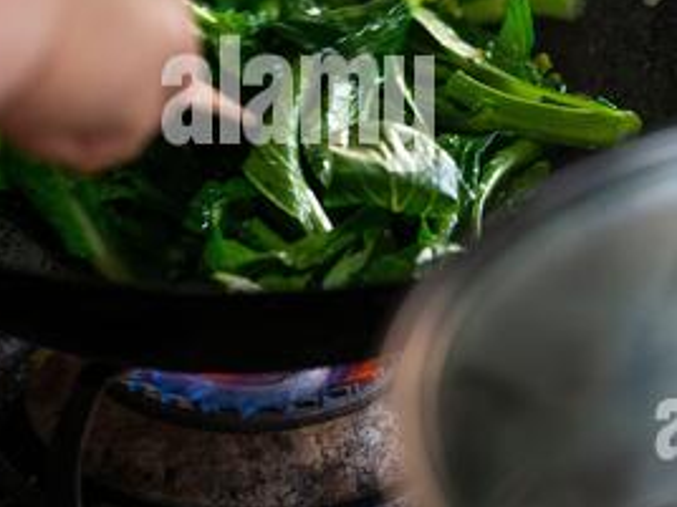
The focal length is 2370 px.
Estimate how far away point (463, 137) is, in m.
0.938
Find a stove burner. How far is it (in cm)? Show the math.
Location: (253, 394)
Edge pixels: (114, 389), (377, 392)
Size in the image = √((377 - 114)² + (392 - 389)²) = 263 px
True size ≈ 10.0 cm
Depth = focal length × true size / size in the image = 2370 × 10.0 / 263 = 90.1 cm
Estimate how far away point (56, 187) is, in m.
0.886
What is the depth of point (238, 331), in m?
0.775
